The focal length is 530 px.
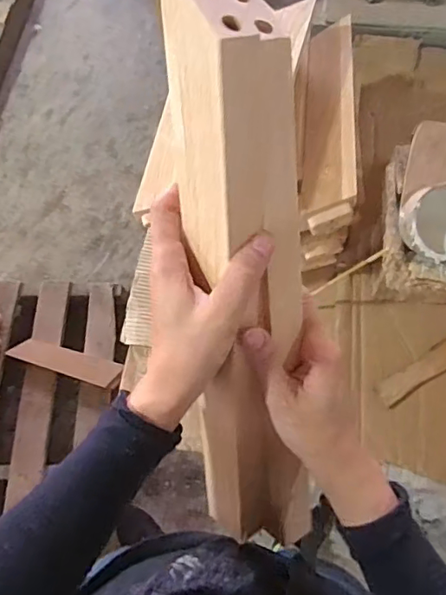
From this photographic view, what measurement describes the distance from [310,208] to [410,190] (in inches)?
4.60

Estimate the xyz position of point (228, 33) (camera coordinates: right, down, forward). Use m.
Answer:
(0.003, -0.138, 0.266)

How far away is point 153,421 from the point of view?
1.150 feet

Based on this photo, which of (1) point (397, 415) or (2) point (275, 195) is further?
(1) point (397, 415)

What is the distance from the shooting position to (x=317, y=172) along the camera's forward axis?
60.6 cm

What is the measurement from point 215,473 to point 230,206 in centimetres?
24.8

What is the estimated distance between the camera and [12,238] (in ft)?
5.068

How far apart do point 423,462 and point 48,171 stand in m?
1.342

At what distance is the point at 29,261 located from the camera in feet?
5.022

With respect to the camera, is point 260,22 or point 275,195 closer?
point 260,22

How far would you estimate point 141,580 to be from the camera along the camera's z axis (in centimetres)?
47.1

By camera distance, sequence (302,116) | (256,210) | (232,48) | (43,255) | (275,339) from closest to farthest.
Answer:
(232,48), (256,210), (275,339), (302,116), (43,255)

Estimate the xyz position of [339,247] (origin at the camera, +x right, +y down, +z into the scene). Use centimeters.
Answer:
(16.0, -7.0, 72.3)

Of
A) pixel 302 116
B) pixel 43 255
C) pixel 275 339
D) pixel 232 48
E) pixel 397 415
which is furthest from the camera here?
pixel 43 255

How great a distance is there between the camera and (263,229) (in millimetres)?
335

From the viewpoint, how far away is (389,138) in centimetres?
81.7

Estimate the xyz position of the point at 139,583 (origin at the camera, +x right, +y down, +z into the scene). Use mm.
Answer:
(-68, 232, 465)

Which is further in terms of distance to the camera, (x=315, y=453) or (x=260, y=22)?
(x=315, y=453)

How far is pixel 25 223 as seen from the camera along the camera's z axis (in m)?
1.554

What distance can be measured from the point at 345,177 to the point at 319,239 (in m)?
0.118

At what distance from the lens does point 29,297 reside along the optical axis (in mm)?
1473

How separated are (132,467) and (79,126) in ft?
5.243

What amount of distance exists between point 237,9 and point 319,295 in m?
0.505
